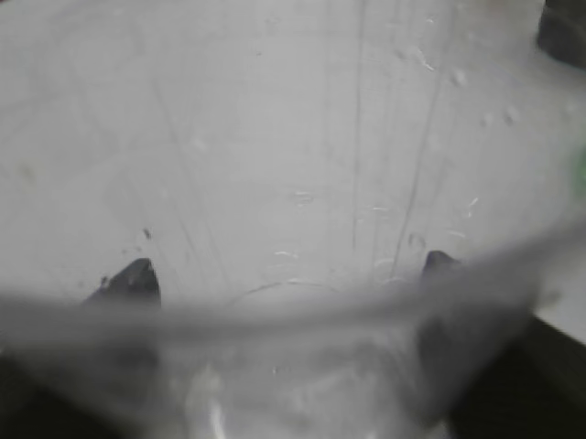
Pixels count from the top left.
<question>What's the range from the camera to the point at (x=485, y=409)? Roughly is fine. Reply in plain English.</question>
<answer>From the viewpoint of this photo, the point at (x=485, y=409) is 88 millimeters away.</answer>
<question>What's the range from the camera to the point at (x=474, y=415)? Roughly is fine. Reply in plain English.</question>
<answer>From the viewpoint of this photo, the point at (x=474, y=415) is 93 millimeters away.</answer>
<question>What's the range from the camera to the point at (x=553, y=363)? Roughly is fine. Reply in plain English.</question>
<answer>From the viewpoint of this photo, the point at (x=553, y=363) is 73 millimeters away.</answer>
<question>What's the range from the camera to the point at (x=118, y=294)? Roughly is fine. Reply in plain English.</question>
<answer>From the viewpoint of this photo, the point at (x=118, y=294) is 101 millimeters away.</answer>
